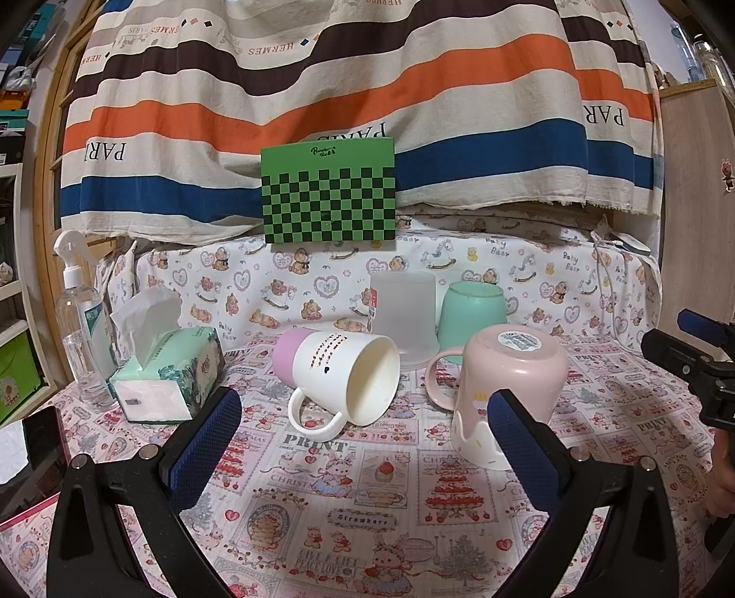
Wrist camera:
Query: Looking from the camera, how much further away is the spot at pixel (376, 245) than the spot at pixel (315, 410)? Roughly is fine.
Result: 122 mm
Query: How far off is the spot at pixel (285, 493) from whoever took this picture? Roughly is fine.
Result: 165 mm
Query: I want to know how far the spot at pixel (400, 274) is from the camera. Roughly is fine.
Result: 367 mm
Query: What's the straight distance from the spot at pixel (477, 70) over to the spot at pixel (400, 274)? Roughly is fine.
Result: 330 mm
